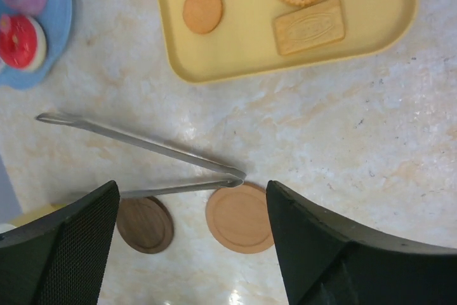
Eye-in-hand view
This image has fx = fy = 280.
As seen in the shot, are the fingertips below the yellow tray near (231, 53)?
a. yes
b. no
a
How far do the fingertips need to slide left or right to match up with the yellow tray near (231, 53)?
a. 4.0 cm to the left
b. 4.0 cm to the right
b
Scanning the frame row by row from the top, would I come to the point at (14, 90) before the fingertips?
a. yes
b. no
a
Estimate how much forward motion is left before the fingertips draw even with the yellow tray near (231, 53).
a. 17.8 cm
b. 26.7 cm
a
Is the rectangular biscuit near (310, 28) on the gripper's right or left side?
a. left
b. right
b
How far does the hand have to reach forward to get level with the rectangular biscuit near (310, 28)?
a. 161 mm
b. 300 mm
a
